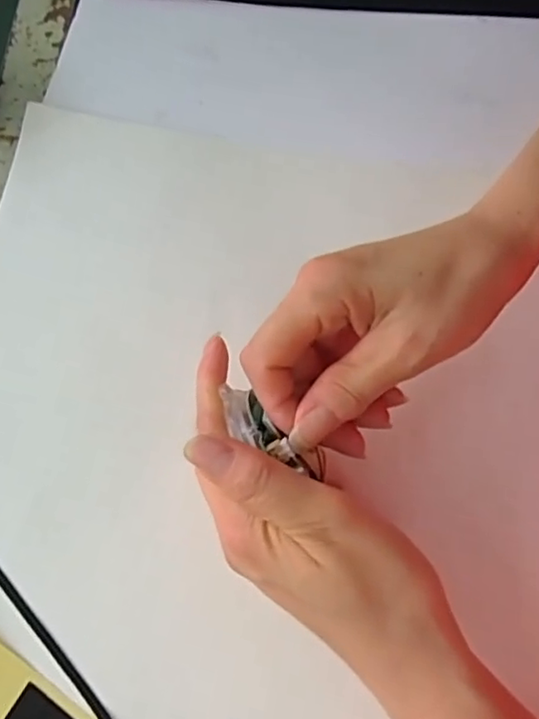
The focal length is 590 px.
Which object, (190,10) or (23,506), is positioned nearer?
(23,506)

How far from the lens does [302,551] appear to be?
0.23 metres

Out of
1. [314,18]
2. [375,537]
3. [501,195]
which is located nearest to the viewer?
[375,537]

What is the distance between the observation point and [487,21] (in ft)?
1.27

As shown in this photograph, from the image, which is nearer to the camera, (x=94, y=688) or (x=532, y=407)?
(x=94, y=688)

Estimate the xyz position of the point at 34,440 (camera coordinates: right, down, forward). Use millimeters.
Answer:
(-130, 43, 317)

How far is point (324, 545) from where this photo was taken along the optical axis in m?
0.23

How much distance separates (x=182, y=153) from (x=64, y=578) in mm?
249

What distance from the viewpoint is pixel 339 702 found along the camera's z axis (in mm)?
299

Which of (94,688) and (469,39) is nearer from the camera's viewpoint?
(94,688)

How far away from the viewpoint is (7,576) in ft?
0.95

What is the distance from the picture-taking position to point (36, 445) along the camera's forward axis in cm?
31.6

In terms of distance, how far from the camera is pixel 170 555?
0.32 m

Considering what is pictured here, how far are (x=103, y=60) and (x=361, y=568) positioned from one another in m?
0.33

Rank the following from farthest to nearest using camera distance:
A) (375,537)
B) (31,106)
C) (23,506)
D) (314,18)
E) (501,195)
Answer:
(314,18)
(31,106)
(23,506)
(501,195)
(375,537)

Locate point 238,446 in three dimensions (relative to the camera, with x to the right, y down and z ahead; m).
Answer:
(-0.013, 0.033, 0.233)

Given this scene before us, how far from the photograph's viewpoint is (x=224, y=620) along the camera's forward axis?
31.0cm

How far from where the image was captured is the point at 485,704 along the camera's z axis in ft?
0.76

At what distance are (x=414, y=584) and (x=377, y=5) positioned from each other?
0.35m

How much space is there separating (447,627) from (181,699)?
0.437ft

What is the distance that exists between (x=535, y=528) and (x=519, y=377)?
0.08 metres

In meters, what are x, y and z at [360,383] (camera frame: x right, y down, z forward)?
(0.035, 0.008, 0.241)

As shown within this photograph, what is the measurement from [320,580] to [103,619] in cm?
13.2
